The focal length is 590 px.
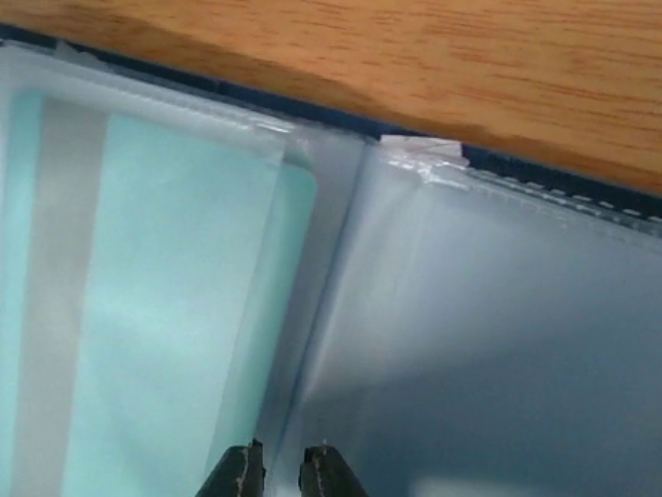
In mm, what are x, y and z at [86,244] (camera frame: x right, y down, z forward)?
(-41, -1, 94)

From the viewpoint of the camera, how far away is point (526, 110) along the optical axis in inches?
3.28

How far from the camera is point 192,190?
0.284 feet

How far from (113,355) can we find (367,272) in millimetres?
46

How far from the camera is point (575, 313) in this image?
0.075m

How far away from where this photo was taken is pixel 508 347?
7.9 centimetres

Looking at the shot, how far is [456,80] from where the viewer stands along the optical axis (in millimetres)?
86

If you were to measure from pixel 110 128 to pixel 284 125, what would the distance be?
0.092 ft

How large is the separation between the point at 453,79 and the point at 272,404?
0.056 metres

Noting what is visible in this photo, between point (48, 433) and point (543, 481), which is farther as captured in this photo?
point (48, 433)

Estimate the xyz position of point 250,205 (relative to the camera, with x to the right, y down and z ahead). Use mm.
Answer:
(-12, -6, 84)

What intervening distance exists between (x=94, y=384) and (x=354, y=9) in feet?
0.249

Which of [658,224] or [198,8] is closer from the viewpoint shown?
[658,224]

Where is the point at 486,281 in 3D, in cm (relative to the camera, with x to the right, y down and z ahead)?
(2.0, 0.4, 7.9)

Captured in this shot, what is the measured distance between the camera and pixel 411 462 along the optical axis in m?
0.086

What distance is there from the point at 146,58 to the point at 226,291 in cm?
4.8

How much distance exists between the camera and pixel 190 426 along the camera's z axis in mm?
95

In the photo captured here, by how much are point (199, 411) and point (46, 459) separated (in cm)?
3.9

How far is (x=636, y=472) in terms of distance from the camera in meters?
0.075

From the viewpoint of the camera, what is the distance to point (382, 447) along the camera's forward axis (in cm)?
8.7

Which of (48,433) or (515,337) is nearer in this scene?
(515,337)
